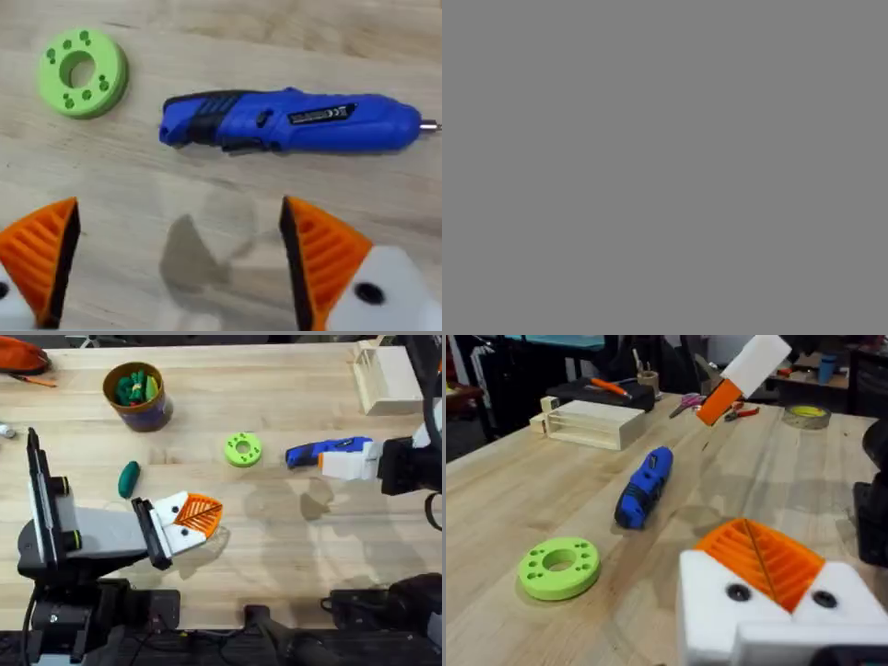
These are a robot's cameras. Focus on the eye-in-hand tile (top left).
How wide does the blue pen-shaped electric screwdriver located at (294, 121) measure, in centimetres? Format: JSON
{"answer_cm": 4.6}
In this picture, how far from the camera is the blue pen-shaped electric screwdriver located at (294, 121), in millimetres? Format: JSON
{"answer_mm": 303}
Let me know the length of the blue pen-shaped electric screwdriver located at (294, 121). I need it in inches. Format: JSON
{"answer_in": 8.5}
